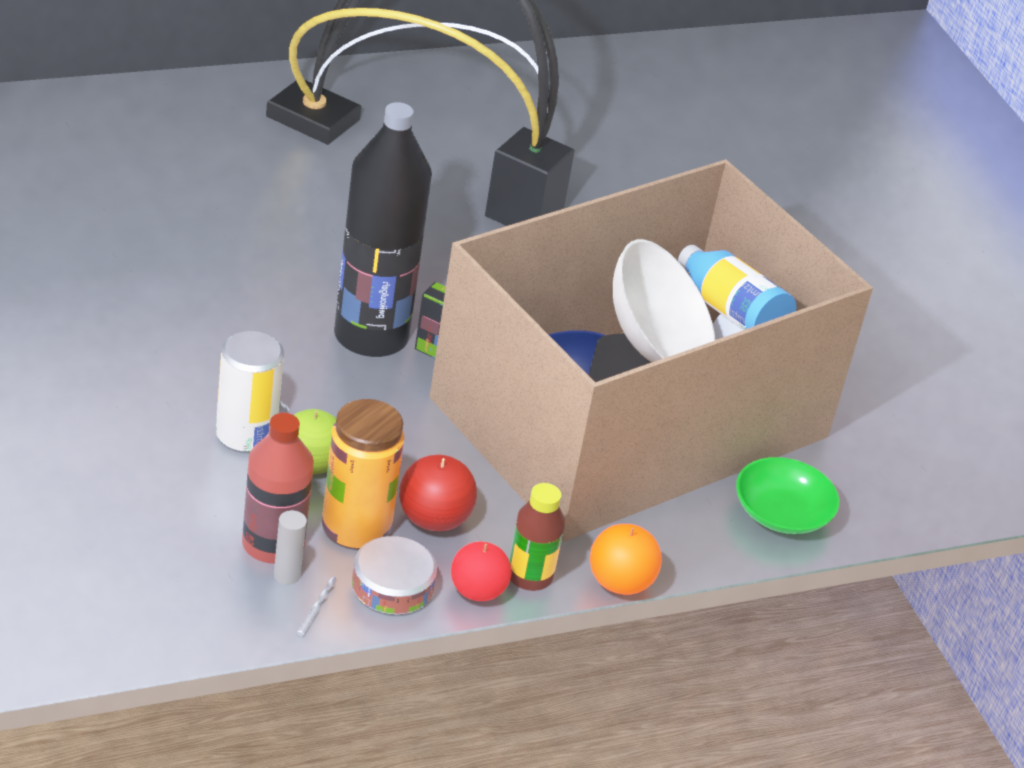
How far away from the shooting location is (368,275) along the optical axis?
257.5cm

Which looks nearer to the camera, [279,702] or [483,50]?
[483,50]

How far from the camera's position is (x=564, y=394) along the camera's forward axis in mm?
2368

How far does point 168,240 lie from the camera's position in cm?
276.1

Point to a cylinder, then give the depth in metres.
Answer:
(289,547), 2.323 metres

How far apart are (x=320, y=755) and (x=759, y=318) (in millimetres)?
1123

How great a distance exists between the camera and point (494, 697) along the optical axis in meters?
3.425

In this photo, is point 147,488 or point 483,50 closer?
point 147,488

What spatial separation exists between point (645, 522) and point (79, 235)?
77.5 cm

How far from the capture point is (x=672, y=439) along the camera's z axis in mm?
2462

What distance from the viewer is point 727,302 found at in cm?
254.9

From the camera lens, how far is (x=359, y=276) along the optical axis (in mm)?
2581

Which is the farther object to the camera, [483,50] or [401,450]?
[483,50]

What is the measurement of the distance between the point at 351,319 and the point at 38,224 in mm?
419

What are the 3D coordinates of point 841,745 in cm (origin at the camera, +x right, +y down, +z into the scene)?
(49.2, 54.0, 344.6)

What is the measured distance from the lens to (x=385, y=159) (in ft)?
8.177

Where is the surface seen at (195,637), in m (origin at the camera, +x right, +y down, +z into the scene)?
(-0.313, 0.251, 2.287)

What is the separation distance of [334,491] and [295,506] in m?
0.053
